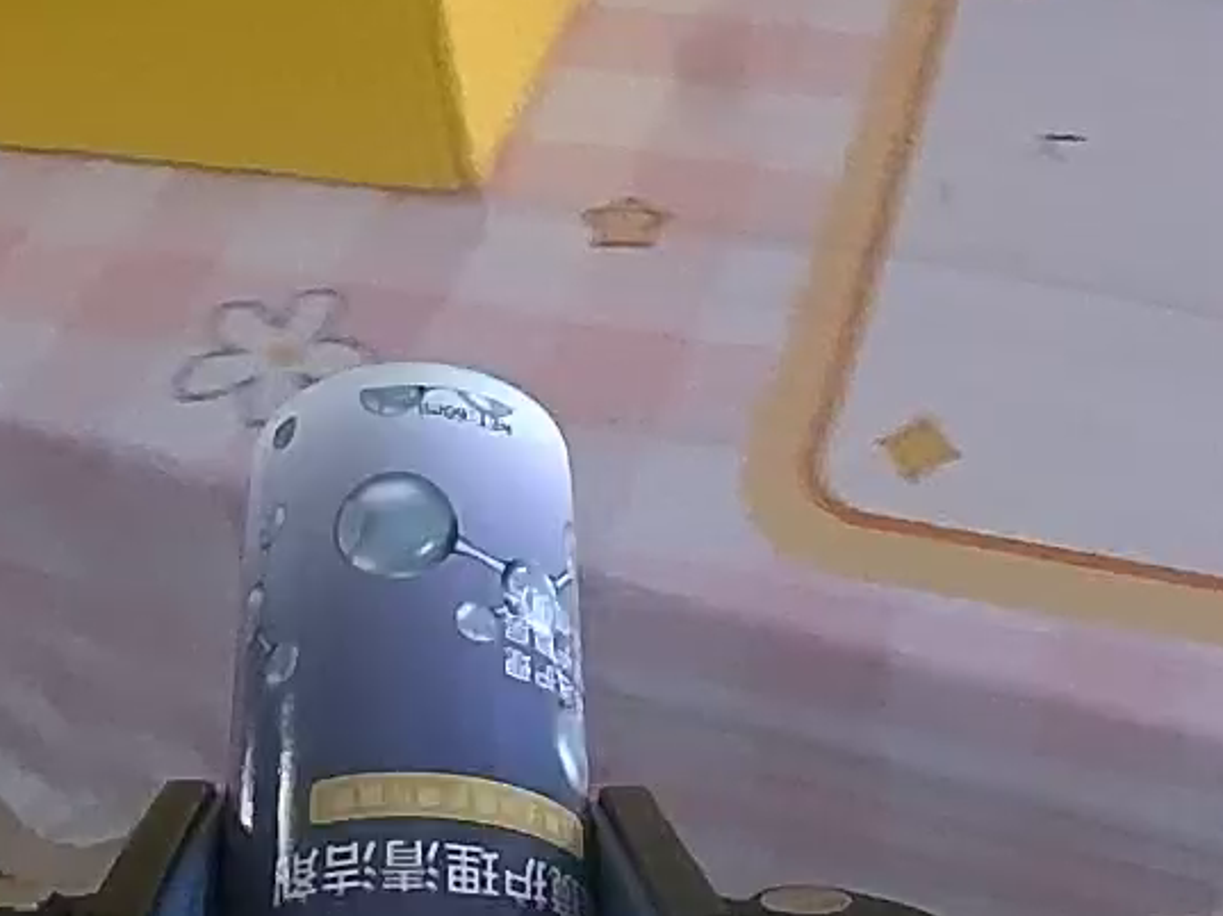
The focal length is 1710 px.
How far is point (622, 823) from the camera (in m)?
0.124
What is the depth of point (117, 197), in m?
0.393
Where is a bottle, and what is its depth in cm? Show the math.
Location: (401, 855)
Endpoints: (224, 836), (585, 826)
Span in the image = sqrt((585 - 224)^2 + (836 - 826)^2) = 361 px
True span: about 2.8 cm
Distance = focal length * true span / span in the image = 1710 * 2.8 / 361 = 13.3 cm
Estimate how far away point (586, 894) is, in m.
0.125
